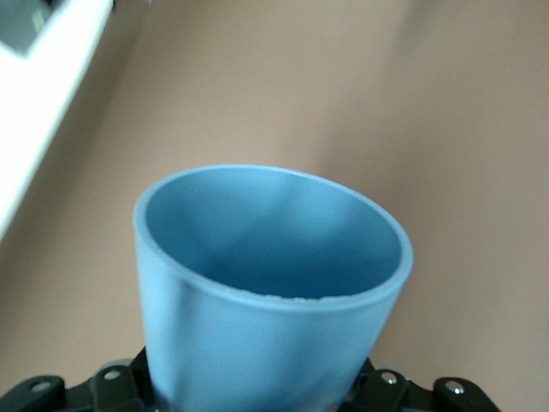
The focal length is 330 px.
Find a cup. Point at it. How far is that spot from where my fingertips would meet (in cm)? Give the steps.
Where the fingertips would meet: at (256, 335), depth ~ 16.4 cm
Cup: at (270, 284), depth ~ 20.8 cm
Ahead = object depth - fingertip depth = 20.8 - 16.4 = 4.4 cm
Right of the fingertips ~ 0.6 cm
Down from the fingertips ~ -1.6 cm
Straight-line distance = sqrt(ahead**2 + right**2 + down**2) = sqrt(4.4**2 + 0.6**2 + (-1.6)**2) = 4.7 cm
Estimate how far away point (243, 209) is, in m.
0.184
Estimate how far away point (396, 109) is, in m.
0.463
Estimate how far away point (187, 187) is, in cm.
16.0
